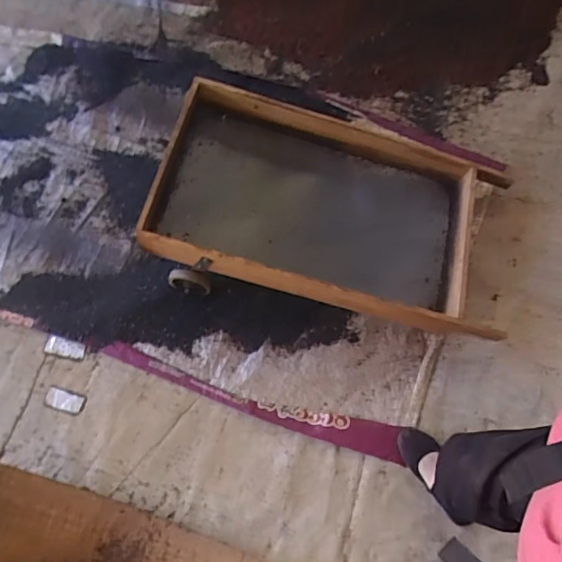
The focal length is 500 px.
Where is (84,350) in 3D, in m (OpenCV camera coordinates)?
(-0.545, 0.193, 1.393)

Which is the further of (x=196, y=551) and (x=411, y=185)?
(x=411, y=185)

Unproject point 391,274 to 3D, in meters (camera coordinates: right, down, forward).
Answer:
(0.322, -0.018, 1.468)

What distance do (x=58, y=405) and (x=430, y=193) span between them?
125.6cm

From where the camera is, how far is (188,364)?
54.10 inches

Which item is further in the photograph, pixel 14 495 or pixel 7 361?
pixel 7 361

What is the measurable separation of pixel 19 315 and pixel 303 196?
899 millimetres

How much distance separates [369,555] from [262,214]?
925 millimetres

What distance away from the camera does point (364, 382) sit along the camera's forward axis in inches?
52.88

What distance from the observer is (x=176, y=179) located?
1423mm

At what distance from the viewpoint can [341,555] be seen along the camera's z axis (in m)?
1.194

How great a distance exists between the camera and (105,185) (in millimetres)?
1616

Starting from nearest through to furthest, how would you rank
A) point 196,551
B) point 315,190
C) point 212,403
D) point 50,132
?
point 196,551 → point 212,403 → point 315,190 → point 50,132

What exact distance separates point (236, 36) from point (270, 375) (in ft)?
4.342

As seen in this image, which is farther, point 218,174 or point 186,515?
point 218,174

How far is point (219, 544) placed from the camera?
118.9cm

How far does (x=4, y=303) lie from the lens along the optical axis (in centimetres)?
146.7

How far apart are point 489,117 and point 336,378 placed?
109.7 centimetres

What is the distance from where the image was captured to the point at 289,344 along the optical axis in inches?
54.85

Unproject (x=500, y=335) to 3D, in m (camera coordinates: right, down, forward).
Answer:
(0.589, 0.145, 1.344)

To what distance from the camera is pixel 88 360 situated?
138.5 centimetres

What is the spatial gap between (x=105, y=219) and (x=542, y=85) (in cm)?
162.8

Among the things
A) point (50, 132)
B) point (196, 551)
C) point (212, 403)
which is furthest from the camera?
point (50, 132)
